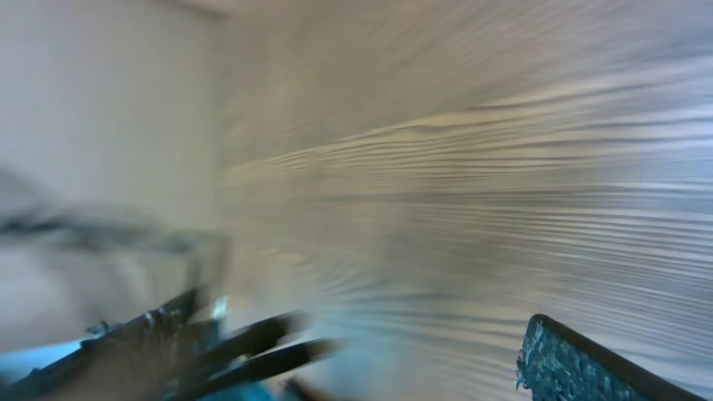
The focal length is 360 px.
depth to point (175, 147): 87.9 cm
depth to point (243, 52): 79.1 cm
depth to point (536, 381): 8.9 cm
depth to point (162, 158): 86.4 cm
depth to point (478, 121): 30.1 cm
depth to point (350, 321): 45.2 cm
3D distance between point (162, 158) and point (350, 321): 66.3 cm
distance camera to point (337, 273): 47.6 cm
